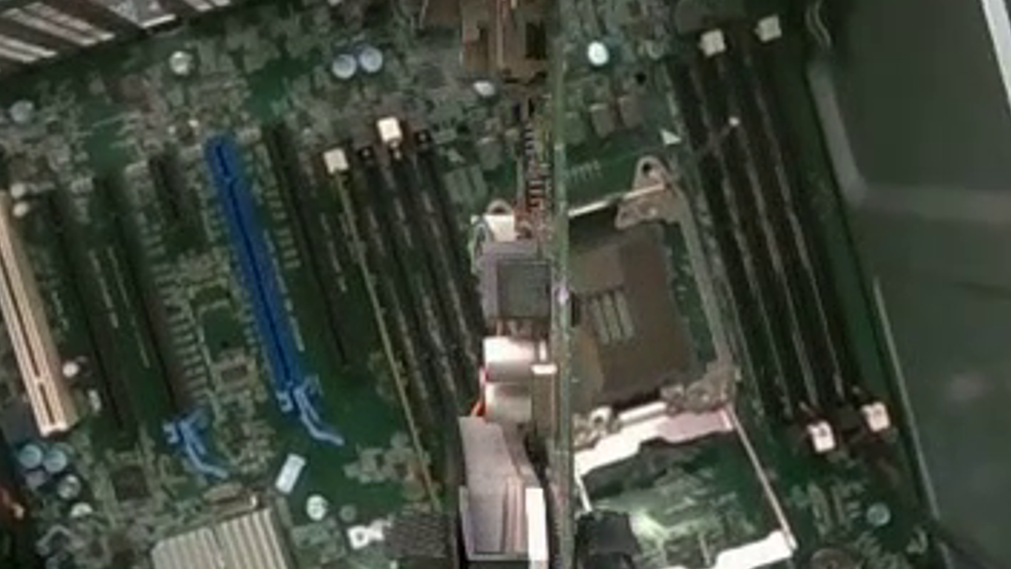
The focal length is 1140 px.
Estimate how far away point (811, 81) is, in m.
0.406
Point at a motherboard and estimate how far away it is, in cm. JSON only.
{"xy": [202, 234], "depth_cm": 39.8}
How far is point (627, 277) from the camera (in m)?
0.404
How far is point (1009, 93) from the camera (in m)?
0.260
